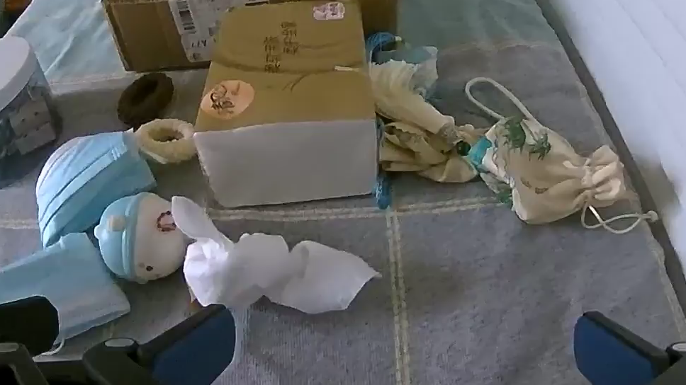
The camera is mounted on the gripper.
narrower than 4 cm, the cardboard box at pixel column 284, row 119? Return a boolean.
False

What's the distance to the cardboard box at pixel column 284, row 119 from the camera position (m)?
Maybe 0.258 m.

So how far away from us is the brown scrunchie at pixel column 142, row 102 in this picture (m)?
It's 0.347 m away.

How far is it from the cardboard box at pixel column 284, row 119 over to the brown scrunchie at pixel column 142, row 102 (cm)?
16.1 cm

